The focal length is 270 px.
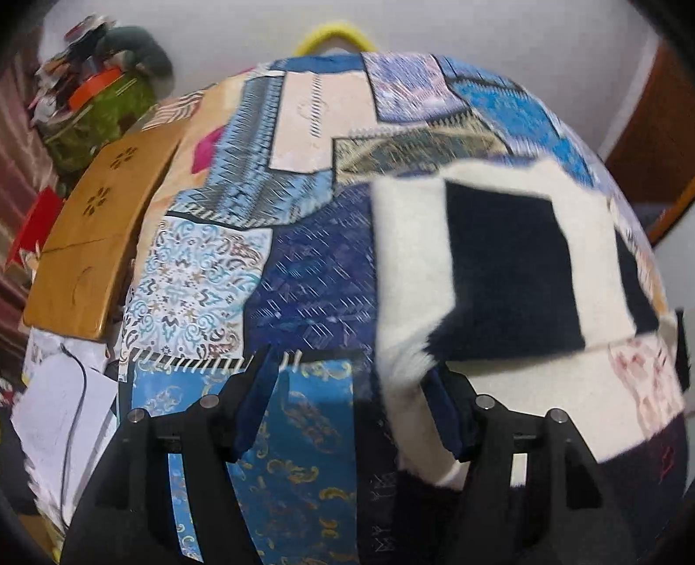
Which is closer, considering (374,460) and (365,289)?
(374,460)

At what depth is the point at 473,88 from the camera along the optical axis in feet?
1.355

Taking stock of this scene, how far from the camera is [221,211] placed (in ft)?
0.863

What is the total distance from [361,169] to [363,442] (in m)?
0.306

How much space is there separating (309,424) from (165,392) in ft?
0.414

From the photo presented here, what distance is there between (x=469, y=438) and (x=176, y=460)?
0.175 metres

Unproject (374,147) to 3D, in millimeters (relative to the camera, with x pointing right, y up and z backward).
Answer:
(40, 199, -361)

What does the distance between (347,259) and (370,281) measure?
26 millimetres

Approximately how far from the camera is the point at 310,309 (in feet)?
0.577

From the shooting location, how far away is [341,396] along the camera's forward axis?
0.144 m

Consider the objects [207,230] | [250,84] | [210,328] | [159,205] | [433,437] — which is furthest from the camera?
[250,84]

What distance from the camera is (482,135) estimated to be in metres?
0.308

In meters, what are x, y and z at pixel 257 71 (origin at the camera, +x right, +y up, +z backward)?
(-0.195, 0.454, -0.425)

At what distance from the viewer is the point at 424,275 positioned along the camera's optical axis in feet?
0.513

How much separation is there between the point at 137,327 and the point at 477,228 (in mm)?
281

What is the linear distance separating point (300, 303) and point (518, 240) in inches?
6.23

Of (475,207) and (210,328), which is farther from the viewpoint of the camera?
(210,328)

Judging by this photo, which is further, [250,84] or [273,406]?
[250,84]

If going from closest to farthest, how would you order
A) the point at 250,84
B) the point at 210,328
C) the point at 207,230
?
the point at 210,328 → the point at 207,230 → the point at 250,84

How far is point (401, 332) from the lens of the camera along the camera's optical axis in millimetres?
143

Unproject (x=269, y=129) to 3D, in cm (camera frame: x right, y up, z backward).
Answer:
(-12.5, 24.4, -36.6)

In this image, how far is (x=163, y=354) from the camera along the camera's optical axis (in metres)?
0.182

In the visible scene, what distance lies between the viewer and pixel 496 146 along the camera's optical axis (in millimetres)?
283
